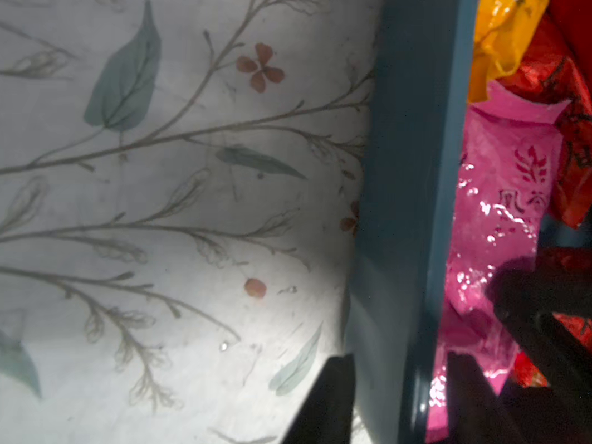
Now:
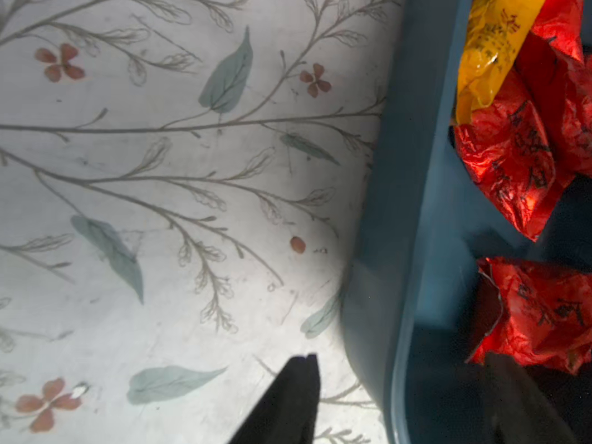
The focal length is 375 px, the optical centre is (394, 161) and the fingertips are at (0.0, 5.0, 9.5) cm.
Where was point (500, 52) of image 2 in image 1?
out of view
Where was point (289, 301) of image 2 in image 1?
[250, 357]
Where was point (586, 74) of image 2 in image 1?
out of view
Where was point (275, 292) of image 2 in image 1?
[230, 351]
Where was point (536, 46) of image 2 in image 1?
out of view
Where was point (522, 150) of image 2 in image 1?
[558, 122]
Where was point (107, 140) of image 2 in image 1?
out of view
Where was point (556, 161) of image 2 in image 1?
out of view
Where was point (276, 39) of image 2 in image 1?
[195, 15]
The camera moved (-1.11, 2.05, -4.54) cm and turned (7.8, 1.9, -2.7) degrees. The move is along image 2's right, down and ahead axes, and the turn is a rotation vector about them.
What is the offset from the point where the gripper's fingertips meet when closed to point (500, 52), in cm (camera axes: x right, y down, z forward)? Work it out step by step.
Same point in image 1: out of view, so can't triangulate
Estimated depth ≈ 14.4 cm
Right of the camera ≈ 4.1 cm
Down from the camera ≈ -3.9 cm
Offset = (right, down, depth) − fingertips = (4.1, -3.9, 14.4) − (0.0, 5.0, 9.5) = (4.1, -8.9, 4.9) cm
Between the fingers? no
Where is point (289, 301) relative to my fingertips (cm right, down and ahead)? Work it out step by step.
Same point in image 1: (250, 357)
Lens distortion: small
Without the rotation = (250, 357) rotated by (-7.8, -1.9, 2.7) degrees = (211, 423)
Parallax in y = 423 − 301 = 122 px
Pixels from centre = 423 − 161 = 262 px
Depth = (focal length × move down − pixels from centre × move ahead) / parallax = (375 × 2.05 − 262 × (-4.54)) / 122 = (768.75 − (-1189.48)) / 122 = 1958.23 / 122 = 16.1 cm
Right of the camera ≈ -4.5 cm
Down from the camera ≈ 5.6 cm
Offset = (right, down, depth) − fingertips = (-4.5, 5.6, 16.1) − (0.0, 5.0, 9.5) = (-4.5, 0.6, 6.6) cm
Between the fingers? no
